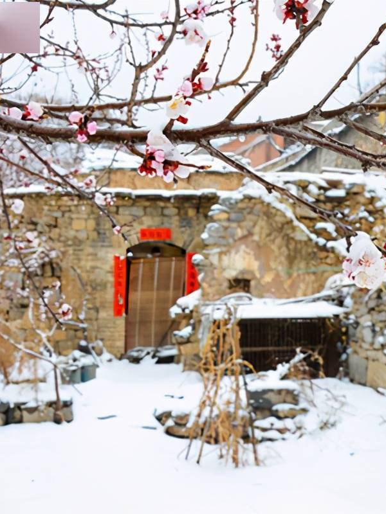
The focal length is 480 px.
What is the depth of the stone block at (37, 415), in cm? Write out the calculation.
Opposite edges: (22, 416), (53, 413)
Physical size ≈ 29.5 cm
Size in pixels = √((53 − 22)² + (416 − 413)²) = 31 px
Depth = focal length × physical size / size in pixels = 480 × 29.5 / 31 = 456.8 cm
